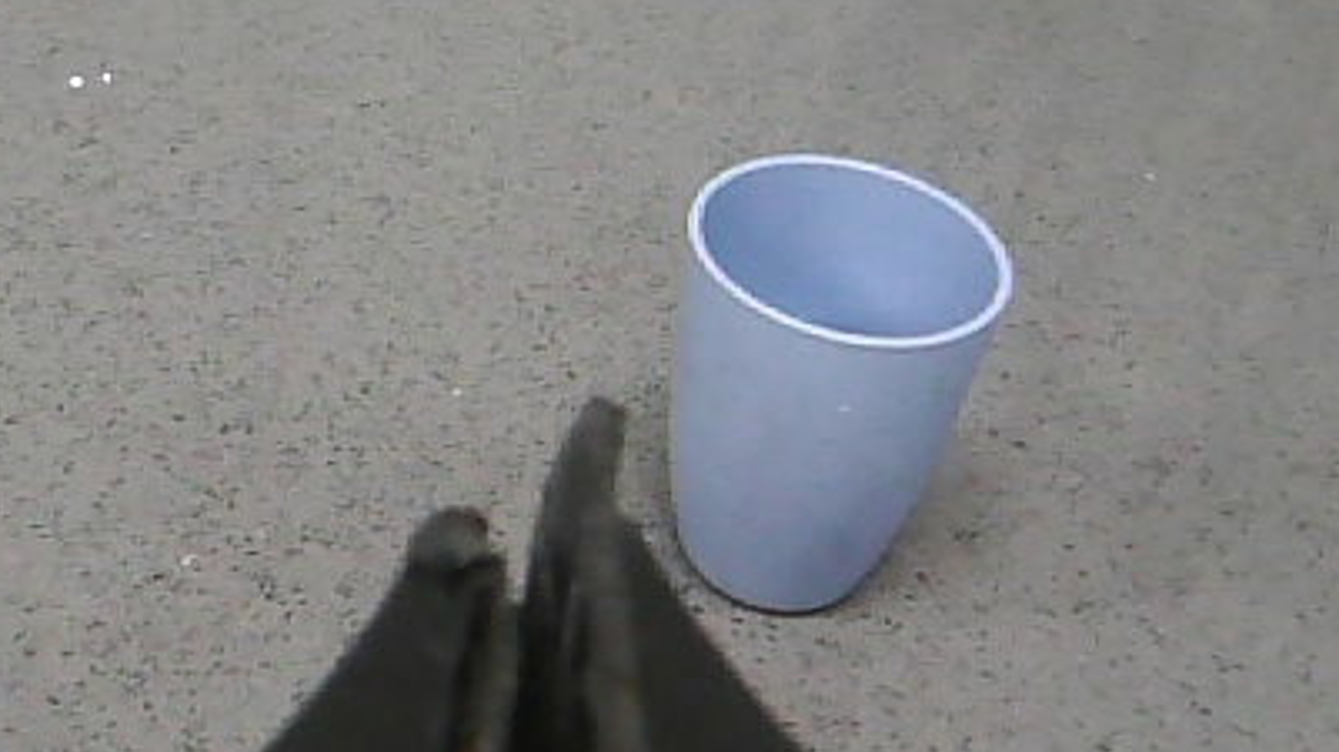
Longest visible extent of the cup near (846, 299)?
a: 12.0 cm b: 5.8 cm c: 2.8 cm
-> a: 12.0 cm
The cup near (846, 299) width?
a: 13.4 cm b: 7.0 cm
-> b: 7.0 cm
